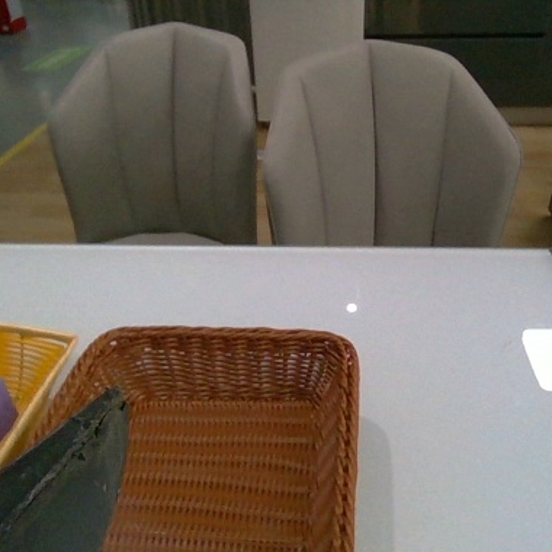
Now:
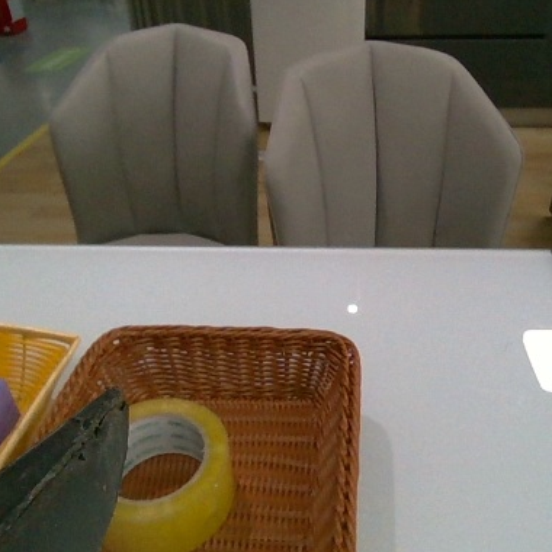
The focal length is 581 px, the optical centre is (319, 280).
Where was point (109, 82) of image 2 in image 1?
[108, 81]
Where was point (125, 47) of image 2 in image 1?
[124, 46]
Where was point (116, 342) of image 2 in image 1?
[114, 343]
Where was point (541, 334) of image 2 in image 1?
[540, 334]
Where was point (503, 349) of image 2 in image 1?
[502, 349]
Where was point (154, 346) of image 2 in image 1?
[152, 347]
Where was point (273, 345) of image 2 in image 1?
[271, 345]
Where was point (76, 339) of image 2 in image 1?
[74, 338]
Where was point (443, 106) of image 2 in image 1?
[442, 105]
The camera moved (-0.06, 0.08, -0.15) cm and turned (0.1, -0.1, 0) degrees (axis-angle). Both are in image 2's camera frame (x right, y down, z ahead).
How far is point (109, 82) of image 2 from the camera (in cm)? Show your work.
Match in image 1: (108, 81)
Lens distortion: small
Corrected for the turn = (108, 81) rotated by (-0.1, 0.1, 0) degrees = (109, 82)
Disparity in x = 109 - 109 = 0 px, too small to triangulate
Depth by eye ≈ 118.3 cm
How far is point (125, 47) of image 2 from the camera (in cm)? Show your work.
Match in image 1: (124, 46)
Lens distortion: small
Corrected for the turn = (124, 46) rotated by (-0.1, 0.1, 0) degrees = (125, 47)
Disparity in x = 125 - 125 = 0 px, too small to triangulate
Depth by eye ≈ 115.9 cm
